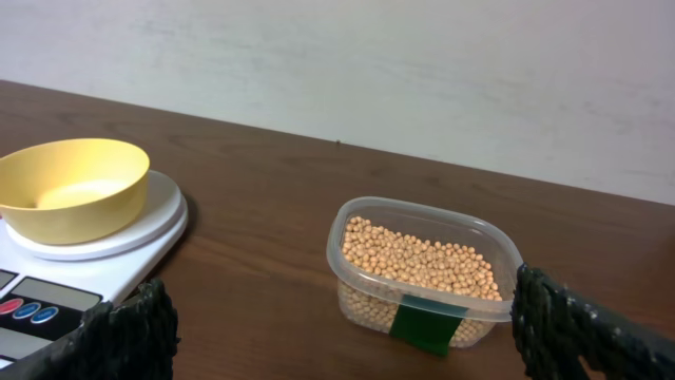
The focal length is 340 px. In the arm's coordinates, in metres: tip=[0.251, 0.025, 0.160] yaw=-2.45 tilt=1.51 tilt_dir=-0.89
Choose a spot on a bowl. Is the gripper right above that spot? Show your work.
Bowl: pixel (74, 181)
Spot straight below the gripper: below the image
Offset right in the image ≈ -0.241 m
Offset up in the image ≈ 0.223 m
Image right, in the arm's axes = (cos(yaw), sin(yaw)) = (cos(-2.45), sin(-2.45)) = (-0.770, -0.638)
Image up, in the arm's axes = (-sin(yaw), cos(yaw)) = (0.638, -0.770)
Move = offset right × image right + offset up × image up = -0.241 × (-0.770, -0.638) + 0.223 × (0.638, -0.770) = (0.328, -0.018) m
Target = tip + move = (0.251, 0.025) + (0.328, -0.018) = (0.579, 0.007) m
Length of the move = √(0.328² + (-0.018)²) = 0.328 m
Lined up (within 0.02 m)? 0.328 ≥ 0.02, so no
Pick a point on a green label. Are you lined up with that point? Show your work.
Green label: pixel (425, 327)
Spot straight below the gripper: below the image
Offset right in the image ≈ 0.088 m
Offset up in the image ≈ 0.114 m
Image right, in the arm's axes = (cos(yaw), sin(yaw)) = (cos(-2.45), sin(-2.45)) = (-0.770, -0.638)
Image up, in the arm's axes = (-sin(yaw), cos(yaw)) = (0.638, -0.770)
Move = offset right × image right + offset up × image up = 0.088 × (-0.770, -0.638) + 0.114 × (0.638, -0.770) = (0.005, -0.144) m
Target = tip + move = (0.251, 0.025) + (0.005, -0.144) = (0.256, -0.119) m
Length of the move = √(0.005² + (-0.144)²) = 0.144 m
Lined up (within 0.02 m)? 0.144 ≥ 0.02, so no
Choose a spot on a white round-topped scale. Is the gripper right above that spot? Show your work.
White round-topped scale: pixel (162, 209)
Spot straight below the gripper: below the image
Offset right in the image ≈ -0.154 m
Offset up in the image ≈ 0.214 m
Image right, in the arm's axes = (cos(yaw), sin(yaw)) = (cos(-2.45), sin(-2.45)) = (-0.770, -0.638)
Image up, in the arm's axes = (-sin(yaw), cos(yaw)) = (0.638, -0.770)
Move = offset right × image right + offset up × image up = -0.154 × (-0.770, -0.638) + 0.214 × (0.638, -0.770) = (0.255, -0.067) m
Target = tip + move = (0.251, 0.025) + (0.255, -0.067) = (0.506, -0.042) m
Length of the move = √(0.255² + (-0.067)²) = 0.264 m
Lined up (within 0.02 m)? 0.264 ≥ 0.02, so no
